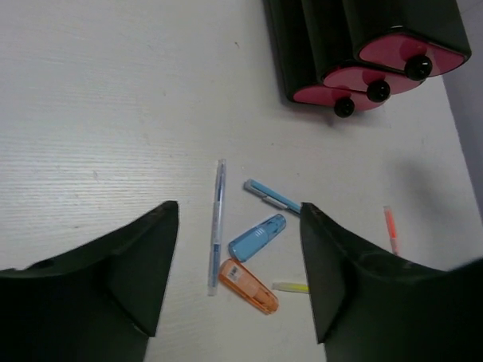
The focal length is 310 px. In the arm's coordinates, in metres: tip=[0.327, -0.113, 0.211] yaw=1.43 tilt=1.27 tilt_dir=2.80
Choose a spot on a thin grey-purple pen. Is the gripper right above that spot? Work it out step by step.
Thin grey-purple pen: pixel (216, 226)
Where the gripper would land: (135, 244)
Offset right in the image ~ 0.085 m
Offset up in the image ~ 0.023 m
Image right, in the arm's axes = (cos(yaw), sin(yaw)) = (cos(1.43), sin(1.43)) = (0.140, 0.990)
Image up, in the arm's axes = (-sin(yaw), cos(yaw)) = (-0.990, 0.140)
Move = offset right * image right + offset up * image up = 0.085 * (0.140, 0.990) + 0.023 * (-0.990, 0.140) = (-0.011, 0.087) m
Target = tip + move = (0.327, -0.113) + (-0.011, 0.087) = (0.316, -0.026) m
Distance to move = sqrt((-0.011)**2 + 0.087**2) = 0.088 m
Lined up (within 0.02 m)? 0.088 >= 0.02, so no
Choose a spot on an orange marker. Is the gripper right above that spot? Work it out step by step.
Orange marker: pixel (249, 286)
Where the gripper would land: (135, 244)
Offset right in the image ~ 0.126 m
Offset up in the image ~ -0.041 m
Image right, in the arm's axes = (cos(yaw), sin(yaw)) = (cos(1.43), sin(1.43)) = (0.140, 0.990)
Image up, in the arm's axes = (-sin(yaw), cos(yaw)) = (-0.990, 0.140)
Move = offset right * image right + offset up * image up = 0.126 * (0.140, 0.990) + (-0.041) * (-0.990, 0.140) = (0.058, 0.119) m
Target = tip + move = (0.327, -0.113) + (0.058, 0.119) = (0.385, 0.006) m
Distance to move = sqrt(0.058**2 + 0.119**2) = 0.132 m
Lined up (within 0.02 m)? 0.132 >= 0.02, so no
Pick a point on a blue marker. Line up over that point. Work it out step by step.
Blue marker: pixel (257, 238)
Where the gripper would land: (135, 244)
Offset right in the image ~ 0.135 m
Offset up in the image ~ 0.013 m
Image right, in the arm's axes = (cos(yaw), sin(yaw)) = (cos(1.43), sin(1.43)) = (0.140, 0.990)
Image up, in the arm's axes = (-sin(yaw), cos(yaw)) = (-0.990, 0.140)
Move = offset right * image right + offset up * image up = 0.135 * (0.140, 0.990) + 0.013 * (-0.990, 0.140) = (0.006, 0.135) m
Target = tip + move = (0.327, -0.113) + (0.006, 0.135) = (0.333, 0.022) m
Distance to move = sqrt(0.006**2 + 0.135**2) = 0.135 m
Lined up before moving (within 0.02 m)? 0.135 >= 0.02, so no
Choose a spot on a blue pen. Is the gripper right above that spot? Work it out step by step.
Blue pen: pixel (271, 196)
Where the gripper would land: (135, 244)
Offset right in the image ~ 0.153 m
Offset up in the image ~ 0.065 m
Image right, in the arm's axes = (cos(yaw), sin(yaw)) = (cos(1.43), sin(1.43)) = (0.140, 0.990)
Image up, in the arm's axes = (-sin(yaw), cos(yaw)) = (-0.990, 0.140)
Move = offset right * image right + offset up * image up = 0.153 * (0.140, 0.990) + 0.065 * (-0.990, 0.140) = (-0.043, 0.161) m
Target = tip + move = (0.327, -0.113) + (-0.043, 0.161) = (0.284, 0.048) m
Distance to move = sqrt((-0.043)**2 + 0.161**2) = 0.167 m
Lined up (within 0.02 m)? 0.167 >= 0.02, so no
